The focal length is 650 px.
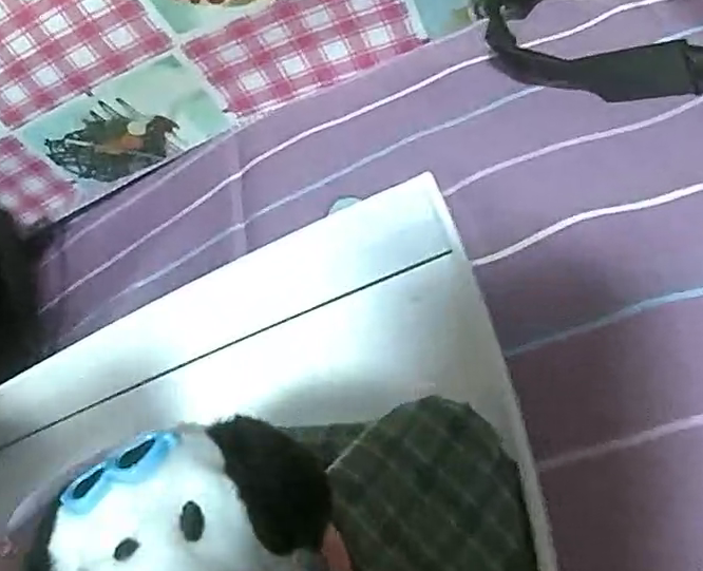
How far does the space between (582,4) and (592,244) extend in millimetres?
158

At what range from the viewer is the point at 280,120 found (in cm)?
37.0

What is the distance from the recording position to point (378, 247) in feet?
0.786

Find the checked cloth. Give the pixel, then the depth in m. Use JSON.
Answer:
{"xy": [445, 540], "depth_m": 0.133}

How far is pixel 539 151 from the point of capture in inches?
10.23

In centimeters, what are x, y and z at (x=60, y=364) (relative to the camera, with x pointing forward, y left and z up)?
(26.1, 12.6, -3.2)

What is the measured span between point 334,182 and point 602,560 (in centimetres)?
21.1

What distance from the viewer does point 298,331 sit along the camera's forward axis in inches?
10.04

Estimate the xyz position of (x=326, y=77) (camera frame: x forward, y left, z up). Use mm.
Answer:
(380, 10, 126)

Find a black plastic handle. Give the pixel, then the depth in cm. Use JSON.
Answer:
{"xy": [646, 23], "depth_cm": 27.2}

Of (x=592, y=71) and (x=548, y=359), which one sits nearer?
(x=548, y=359)

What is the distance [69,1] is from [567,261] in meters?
0.274

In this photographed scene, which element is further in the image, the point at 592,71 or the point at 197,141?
the point at 197,141

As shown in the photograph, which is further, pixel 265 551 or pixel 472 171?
pixel 472 171

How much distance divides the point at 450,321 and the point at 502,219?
0.050 meters

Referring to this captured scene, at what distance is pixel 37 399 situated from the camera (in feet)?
0.902

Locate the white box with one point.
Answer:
[477, 308]

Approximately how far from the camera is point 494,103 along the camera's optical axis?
0.290 metres

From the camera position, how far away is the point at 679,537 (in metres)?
0.149

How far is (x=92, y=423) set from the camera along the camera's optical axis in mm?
277
